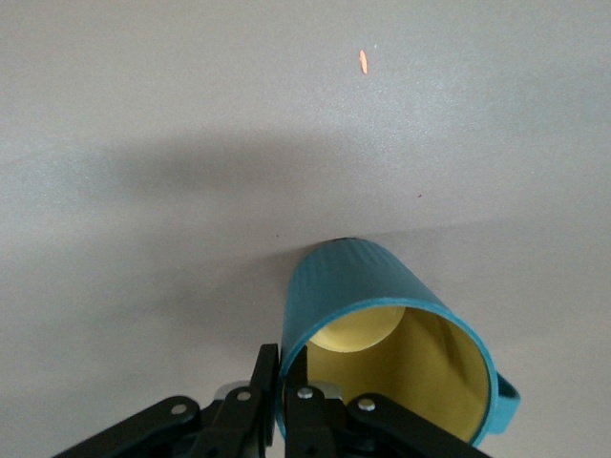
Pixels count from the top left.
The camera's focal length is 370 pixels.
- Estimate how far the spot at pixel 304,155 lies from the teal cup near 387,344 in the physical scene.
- 12.3 cm
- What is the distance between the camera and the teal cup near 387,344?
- 22.4 cm
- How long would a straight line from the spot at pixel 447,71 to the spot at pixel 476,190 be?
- 6.5 cm
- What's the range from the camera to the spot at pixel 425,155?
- 19.7 cm
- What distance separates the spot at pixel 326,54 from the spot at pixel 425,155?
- 7.3 cm
